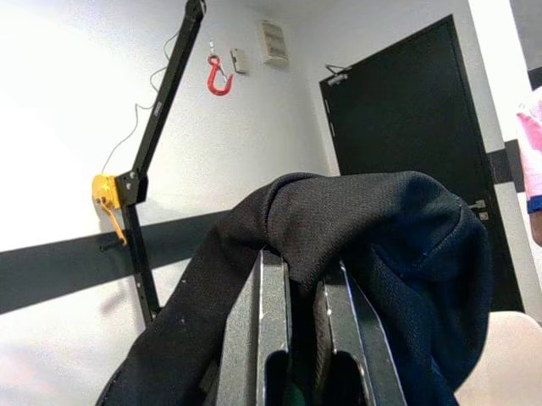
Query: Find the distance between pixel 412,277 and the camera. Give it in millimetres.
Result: 102 mm
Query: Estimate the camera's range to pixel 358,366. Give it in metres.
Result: 0.063 m
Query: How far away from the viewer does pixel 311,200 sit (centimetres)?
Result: 9.7 cm
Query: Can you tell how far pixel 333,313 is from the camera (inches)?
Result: 2.8 in
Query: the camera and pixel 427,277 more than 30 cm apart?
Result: no
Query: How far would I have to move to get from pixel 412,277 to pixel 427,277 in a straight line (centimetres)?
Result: 0.6 cm
